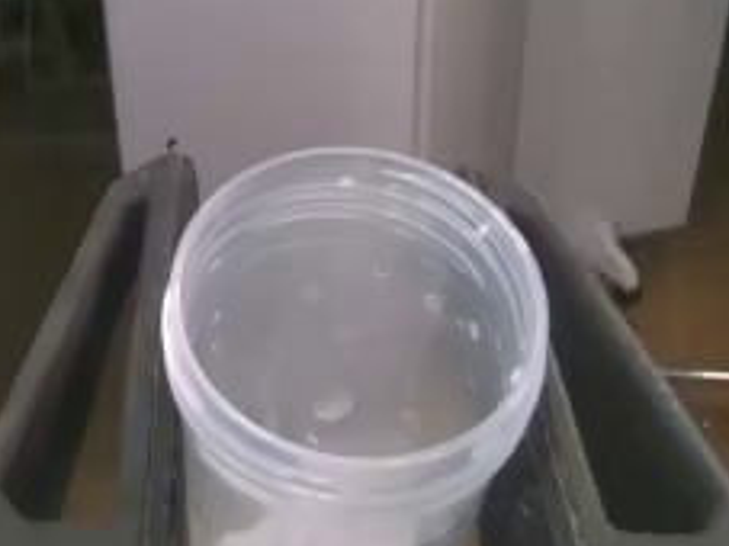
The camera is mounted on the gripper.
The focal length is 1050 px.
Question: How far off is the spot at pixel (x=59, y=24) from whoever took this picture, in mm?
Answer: 2361

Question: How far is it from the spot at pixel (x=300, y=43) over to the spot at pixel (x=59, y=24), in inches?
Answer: 50.1

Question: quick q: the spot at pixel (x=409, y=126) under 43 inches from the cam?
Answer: No.

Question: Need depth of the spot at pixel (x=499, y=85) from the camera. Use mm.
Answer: 1650

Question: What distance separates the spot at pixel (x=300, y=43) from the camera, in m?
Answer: 1.299

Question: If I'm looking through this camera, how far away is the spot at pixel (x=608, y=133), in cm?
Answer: 188.1

